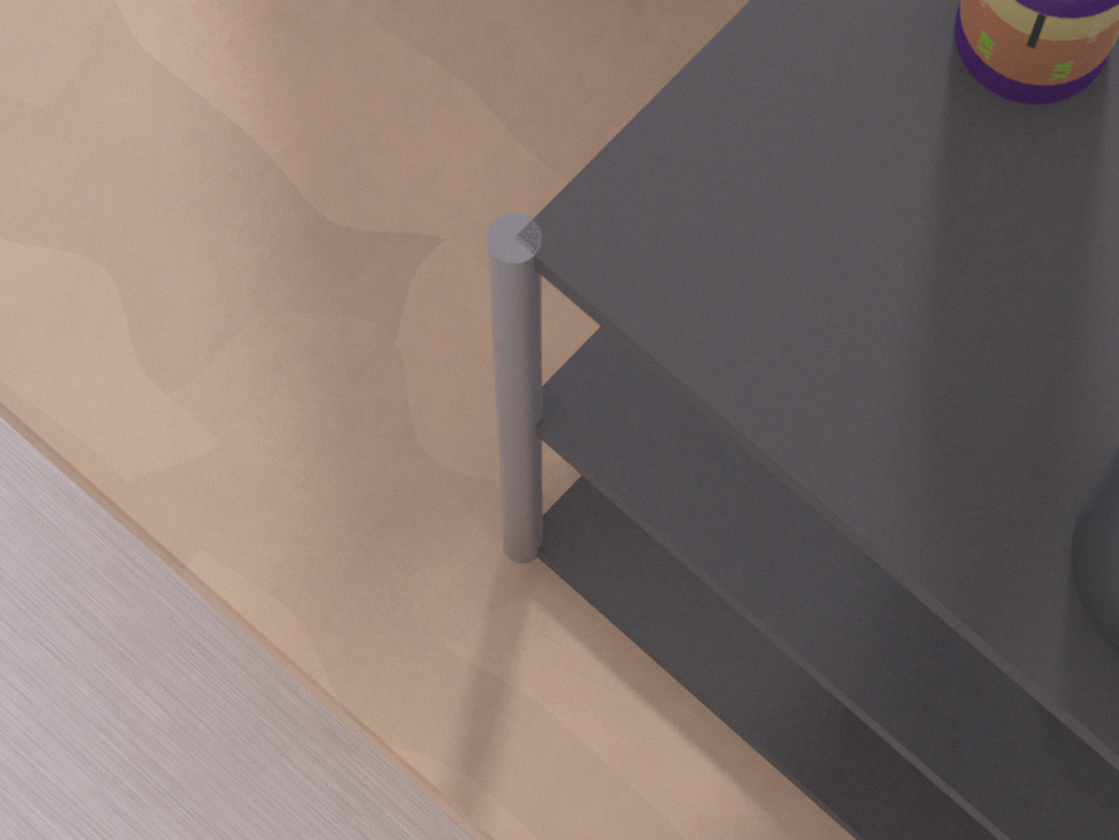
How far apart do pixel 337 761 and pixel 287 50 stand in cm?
77.9

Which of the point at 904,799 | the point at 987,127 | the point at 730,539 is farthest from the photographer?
the point at 904,799

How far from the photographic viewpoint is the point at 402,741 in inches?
47.85

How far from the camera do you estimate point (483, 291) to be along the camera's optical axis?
1281mm

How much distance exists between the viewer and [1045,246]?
0.904 metres

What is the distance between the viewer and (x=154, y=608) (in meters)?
2.014

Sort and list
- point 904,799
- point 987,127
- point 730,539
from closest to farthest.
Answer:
point 987,127 → point 730,539 → point 904,799

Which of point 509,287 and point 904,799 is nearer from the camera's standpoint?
point 509,287

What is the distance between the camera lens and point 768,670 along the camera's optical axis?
1.213 meters

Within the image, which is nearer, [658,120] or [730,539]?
[658,120]

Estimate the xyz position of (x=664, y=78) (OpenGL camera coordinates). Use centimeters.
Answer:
(4.9, 15.9, -131.5)

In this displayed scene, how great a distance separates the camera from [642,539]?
1.232m

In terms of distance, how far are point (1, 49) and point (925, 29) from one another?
1.795ft

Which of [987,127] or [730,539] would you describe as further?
[730,539]

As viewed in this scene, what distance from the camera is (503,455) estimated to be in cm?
110.2

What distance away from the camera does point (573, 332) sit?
4.183 ft

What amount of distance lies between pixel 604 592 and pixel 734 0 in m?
0.298

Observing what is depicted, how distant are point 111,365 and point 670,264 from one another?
438mm

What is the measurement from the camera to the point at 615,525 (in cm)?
123.4

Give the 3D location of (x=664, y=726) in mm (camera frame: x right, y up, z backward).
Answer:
(45, -132, -1218)

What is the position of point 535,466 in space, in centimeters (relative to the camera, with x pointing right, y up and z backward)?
(-0.9, -1.8, -111.4)

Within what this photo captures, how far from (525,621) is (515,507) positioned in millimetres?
89

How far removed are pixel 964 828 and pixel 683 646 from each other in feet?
0.464
